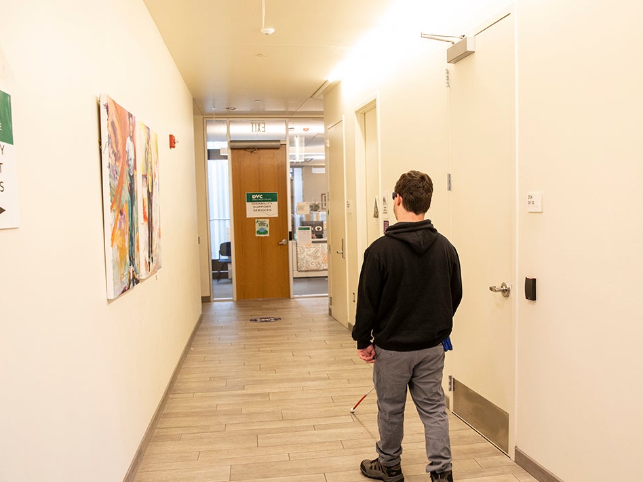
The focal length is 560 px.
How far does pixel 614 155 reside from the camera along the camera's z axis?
7.31 feet

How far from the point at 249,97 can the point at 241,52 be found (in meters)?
2.41

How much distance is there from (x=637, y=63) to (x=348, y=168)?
4545 millimetres

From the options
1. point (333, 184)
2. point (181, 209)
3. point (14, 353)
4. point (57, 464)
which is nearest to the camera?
point (14, 353)

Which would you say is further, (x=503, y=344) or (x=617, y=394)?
(x=503, y=344)

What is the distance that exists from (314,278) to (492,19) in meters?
9.16

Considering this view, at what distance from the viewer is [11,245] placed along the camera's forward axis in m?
1.65

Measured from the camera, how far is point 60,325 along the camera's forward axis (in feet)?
6.65

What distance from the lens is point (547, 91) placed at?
8.72 ft

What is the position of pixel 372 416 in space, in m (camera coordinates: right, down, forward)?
(0.36, 1.24, 3.97)

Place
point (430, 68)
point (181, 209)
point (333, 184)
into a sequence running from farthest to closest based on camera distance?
1. point (333, 184)
2. point (181, 209)
3. point (430, 68)

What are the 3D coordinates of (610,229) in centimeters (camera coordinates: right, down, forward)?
(119, -5, 226)

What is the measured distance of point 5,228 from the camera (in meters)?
1.61

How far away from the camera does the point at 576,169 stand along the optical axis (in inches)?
97.2

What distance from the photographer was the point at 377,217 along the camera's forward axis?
5.60 m

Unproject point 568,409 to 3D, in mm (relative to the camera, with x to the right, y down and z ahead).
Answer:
(1159, 792, 2584)

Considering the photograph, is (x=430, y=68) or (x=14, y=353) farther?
(x=430, y=68)

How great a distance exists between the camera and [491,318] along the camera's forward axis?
3286 mm

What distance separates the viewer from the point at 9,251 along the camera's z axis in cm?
164

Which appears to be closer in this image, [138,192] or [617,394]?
[617,394]

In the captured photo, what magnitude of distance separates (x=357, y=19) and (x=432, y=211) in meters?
1.66

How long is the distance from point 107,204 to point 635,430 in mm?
2481

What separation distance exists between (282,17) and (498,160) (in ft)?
7.25
